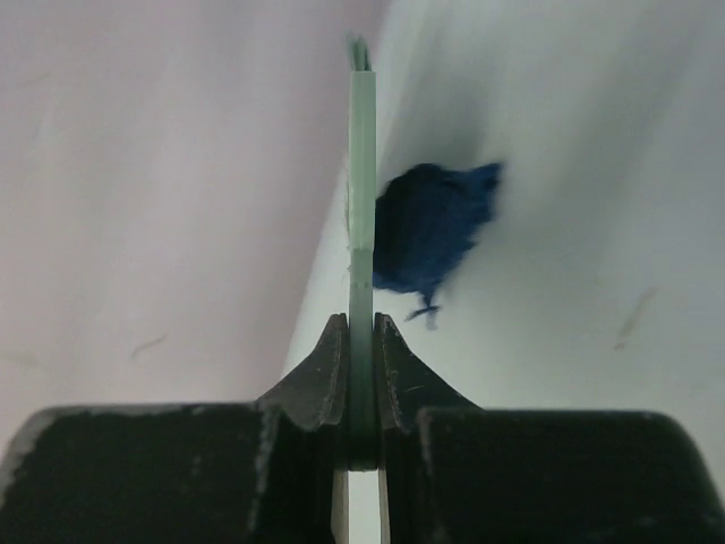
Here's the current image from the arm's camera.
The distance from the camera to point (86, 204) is 32.9 centimetres.
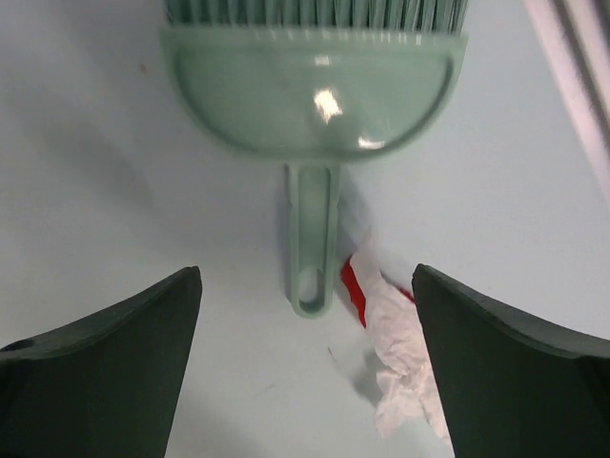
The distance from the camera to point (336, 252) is 18.5 centimetres.
